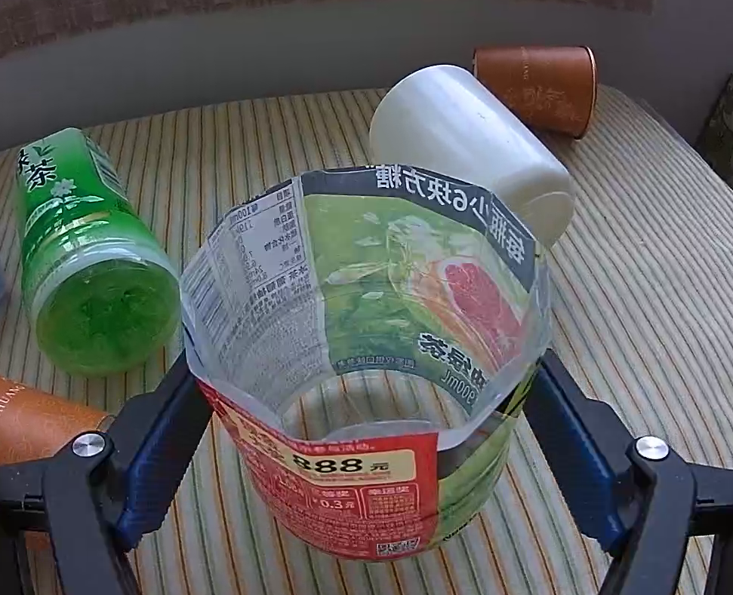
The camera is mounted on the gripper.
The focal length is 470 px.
Based on this photo, what's the distance between point x=266, y=10 and point x=239, y=59? Answer in millimetres. Tell me briefly. Looks like 46 millimeters.
Locate a green bottle cup and estimate the distance from the camera (millimetres). x=84, y=250, 142 millimeters
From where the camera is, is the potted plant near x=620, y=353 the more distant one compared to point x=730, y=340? There isn't a potted plant in this view.
Where in the image do you see the white cup, and how far from the camera (in millimetres)? x=470, y=152, 190 millimeters
Could you check if point x=484, y=41 is closer to the camera than 470 millimeters? yes
Which is farther away in this picture, the striped table near x=666, y=296 or point x=541, y=36? Answer in a sentence. I think point x=541, y=36.
